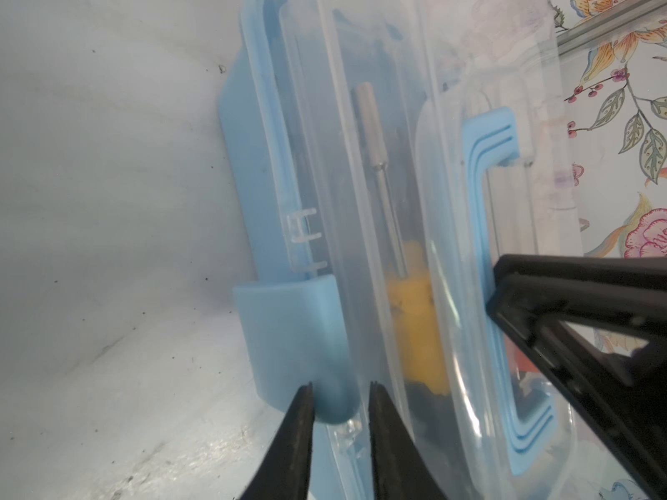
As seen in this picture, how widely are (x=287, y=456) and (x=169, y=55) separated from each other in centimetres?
17.7

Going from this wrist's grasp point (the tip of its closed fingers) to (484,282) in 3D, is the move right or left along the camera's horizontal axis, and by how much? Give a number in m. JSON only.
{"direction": "right", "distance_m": 0.049}

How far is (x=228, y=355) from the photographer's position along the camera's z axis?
0.527 feet

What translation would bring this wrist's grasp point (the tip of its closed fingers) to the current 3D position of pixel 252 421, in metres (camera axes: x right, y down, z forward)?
(-0.049, 0.045, 0.073)

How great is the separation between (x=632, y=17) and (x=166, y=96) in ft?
2.62

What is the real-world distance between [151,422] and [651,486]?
18.8cm

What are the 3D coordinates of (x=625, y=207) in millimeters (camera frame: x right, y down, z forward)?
(555, -76, 509)

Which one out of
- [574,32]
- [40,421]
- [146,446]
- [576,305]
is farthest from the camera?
[574,32]

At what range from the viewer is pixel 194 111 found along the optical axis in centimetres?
15.3

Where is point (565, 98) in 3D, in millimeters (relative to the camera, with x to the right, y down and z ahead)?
(503, -307, 583)

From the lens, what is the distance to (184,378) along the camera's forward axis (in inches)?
5.83

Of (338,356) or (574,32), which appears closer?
(338,356)

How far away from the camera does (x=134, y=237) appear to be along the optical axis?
0.448 ft

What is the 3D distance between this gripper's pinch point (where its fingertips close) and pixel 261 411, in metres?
0.10

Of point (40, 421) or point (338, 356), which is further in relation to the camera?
point (40, 421)

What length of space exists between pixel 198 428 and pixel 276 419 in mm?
45

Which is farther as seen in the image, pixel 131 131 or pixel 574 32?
pixel 574 32

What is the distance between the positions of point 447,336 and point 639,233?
2.169ft

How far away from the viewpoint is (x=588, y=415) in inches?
3.33

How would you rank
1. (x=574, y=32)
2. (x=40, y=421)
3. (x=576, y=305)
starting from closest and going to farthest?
(x=576, y=305) → (x=40, y=421) → (x=574, y=32)

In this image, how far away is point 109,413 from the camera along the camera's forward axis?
13.0 cm

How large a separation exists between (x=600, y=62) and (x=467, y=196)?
0.75 m

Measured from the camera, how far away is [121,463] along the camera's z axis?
13.2 cm

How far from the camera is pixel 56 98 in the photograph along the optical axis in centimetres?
12.1

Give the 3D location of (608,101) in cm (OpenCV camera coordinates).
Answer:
(54.4, -27.5, 52.8)

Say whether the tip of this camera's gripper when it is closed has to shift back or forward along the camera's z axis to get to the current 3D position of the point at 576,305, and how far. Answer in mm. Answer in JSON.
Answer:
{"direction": "back", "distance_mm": 17}

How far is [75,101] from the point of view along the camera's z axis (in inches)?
4.92
